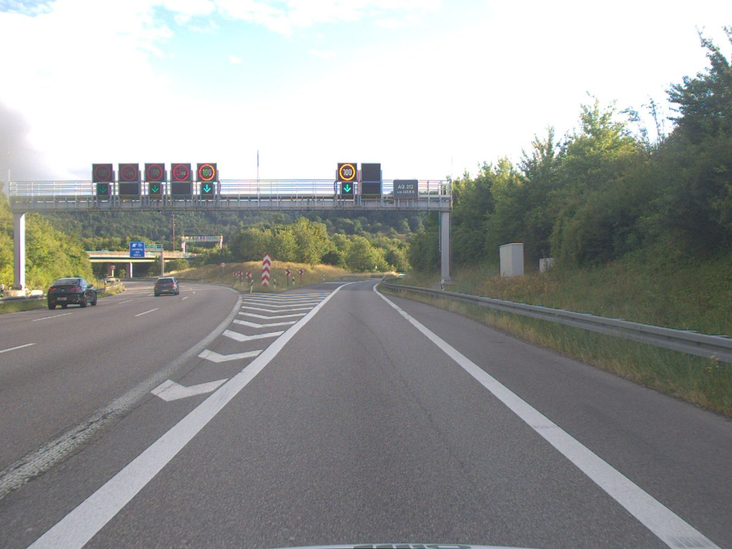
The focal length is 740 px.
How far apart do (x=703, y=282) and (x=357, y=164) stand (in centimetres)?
3453

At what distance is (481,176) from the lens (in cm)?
7176

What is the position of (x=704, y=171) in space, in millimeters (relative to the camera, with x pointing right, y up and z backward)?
(8831, 2555, -19181)

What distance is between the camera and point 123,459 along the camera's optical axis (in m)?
6.21

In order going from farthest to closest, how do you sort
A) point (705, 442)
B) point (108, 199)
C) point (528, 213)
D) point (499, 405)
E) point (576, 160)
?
point (108, 199)
point (528, 213)
point (576, 160)
point (499, 405)
point (705, 442)

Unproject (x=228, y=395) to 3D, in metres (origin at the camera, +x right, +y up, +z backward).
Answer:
(-1.76, -1.48, -9.54)

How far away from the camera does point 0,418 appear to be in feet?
25.6

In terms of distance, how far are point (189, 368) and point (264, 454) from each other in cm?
614

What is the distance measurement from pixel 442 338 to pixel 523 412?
33.6ft

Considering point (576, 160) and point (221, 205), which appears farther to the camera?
point (221, 205)

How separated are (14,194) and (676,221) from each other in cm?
4574

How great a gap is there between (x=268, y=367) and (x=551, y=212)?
27.6 meters

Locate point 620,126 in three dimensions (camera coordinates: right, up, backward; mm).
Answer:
(14017, 7810, -40586)

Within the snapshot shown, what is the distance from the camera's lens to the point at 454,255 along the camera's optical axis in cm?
6228

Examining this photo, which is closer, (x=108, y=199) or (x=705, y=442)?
(x=705, y=442)

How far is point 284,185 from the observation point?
5233 centimetres

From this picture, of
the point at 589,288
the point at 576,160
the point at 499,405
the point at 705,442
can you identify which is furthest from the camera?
the point at 576,160

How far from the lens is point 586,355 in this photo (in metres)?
14.2

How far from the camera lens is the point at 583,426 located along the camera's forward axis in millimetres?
7799

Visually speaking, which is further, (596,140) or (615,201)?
(596,140)

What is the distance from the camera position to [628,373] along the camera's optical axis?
11838mm

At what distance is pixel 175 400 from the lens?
355 inches

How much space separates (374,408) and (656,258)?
19167mm
